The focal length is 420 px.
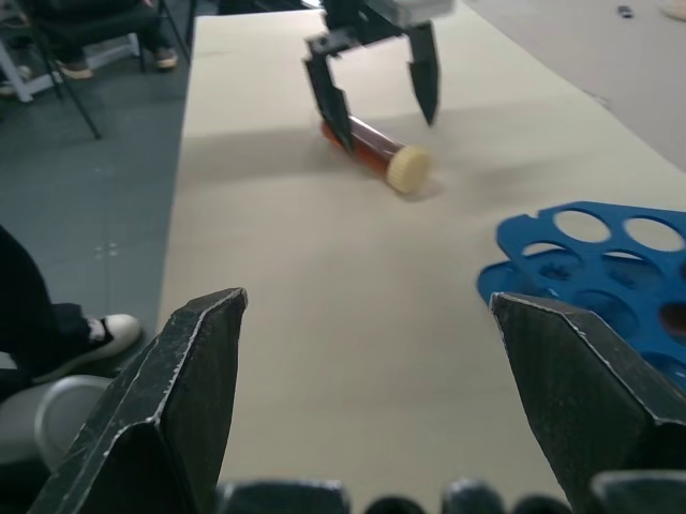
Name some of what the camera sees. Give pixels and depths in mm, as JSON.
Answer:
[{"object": "loose tube", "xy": [376, 150], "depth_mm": 313}]

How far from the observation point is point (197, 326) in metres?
0.072

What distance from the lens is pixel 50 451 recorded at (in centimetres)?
32.1

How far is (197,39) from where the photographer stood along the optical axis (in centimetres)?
53.1

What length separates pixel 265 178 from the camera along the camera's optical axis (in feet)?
1.058

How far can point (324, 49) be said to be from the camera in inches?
11.10

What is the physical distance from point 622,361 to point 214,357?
67 millimetres

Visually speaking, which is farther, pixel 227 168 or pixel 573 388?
pixel 227 168

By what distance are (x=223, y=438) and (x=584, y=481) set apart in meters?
0.063

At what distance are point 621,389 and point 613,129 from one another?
1.239 ft

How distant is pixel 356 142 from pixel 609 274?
19.4 cm

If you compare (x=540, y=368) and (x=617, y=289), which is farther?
(x=617, y=289)

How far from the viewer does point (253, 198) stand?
0.306m

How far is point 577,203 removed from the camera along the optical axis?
0.768 feet

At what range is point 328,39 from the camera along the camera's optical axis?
284 millimetres

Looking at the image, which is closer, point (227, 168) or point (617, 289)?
point (617, 289)

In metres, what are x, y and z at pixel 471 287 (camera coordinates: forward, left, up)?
(0.247, -0.076, -0.018)

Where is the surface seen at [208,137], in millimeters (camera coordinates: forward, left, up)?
(366, 114, 104)
